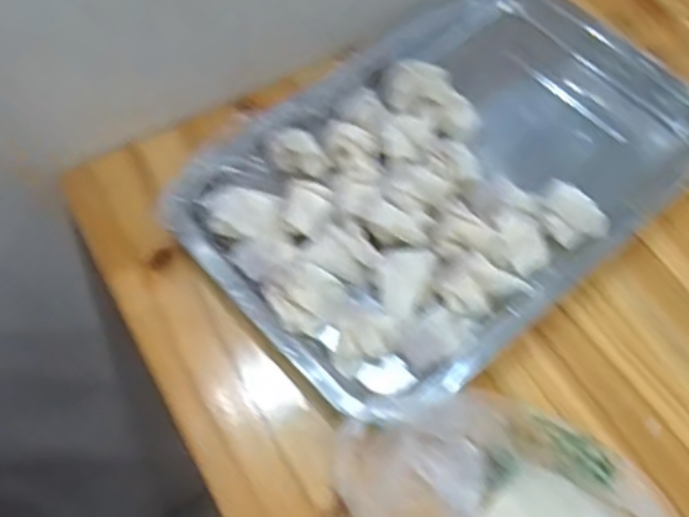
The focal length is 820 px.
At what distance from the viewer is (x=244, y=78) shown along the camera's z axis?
21.73 inches

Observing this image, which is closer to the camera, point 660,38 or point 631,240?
point 631,240

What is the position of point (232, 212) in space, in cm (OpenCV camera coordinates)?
(-6.3, -2.6, 47.1)

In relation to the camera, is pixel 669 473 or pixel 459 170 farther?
pixel 459 170

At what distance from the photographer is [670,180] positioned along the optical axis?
0.48 m

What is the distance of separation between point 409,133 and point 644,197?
0.15 meters

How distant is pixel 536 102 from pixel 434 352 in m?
0.19

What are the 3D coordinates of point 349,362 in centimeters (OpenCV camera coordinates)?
(0.3, 5.5, 43.4)

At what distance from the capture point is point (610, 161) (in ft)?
1.64

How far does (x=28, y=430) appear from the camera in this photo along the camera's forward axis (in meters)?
0.73

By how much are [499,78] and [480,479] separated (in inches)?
10.43

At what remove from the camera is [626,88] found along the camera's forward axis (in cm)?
51.5

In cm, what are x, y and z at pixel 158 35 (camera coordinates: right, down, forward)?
(-10.7, -12.9, 48.9)

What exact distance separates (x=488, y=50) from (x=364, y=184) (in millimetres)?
138

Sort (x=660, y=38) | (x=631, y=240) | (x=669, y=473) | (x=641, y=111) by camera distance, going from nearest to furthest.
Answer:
(x=669, y=473) < (x=631, y=240) < (x=641, y=111) < (x=660, y=38)

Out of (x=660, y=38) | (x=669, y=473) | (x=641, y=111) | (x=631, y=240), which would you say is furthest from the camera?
(x=660, y=38)

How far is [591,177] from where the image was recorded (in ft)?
1.63

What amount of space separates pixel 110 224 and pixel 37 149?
6.6cm

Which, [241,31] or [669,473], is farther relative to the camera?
[241,31]

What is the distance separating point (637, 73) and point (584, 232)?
0.13 m

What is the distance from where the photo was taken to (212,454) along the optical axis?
1.422 feet

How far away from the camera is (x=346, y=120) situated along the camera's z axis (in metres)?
0.51

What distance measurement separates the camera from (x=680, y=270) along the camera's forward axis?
0.46 meters
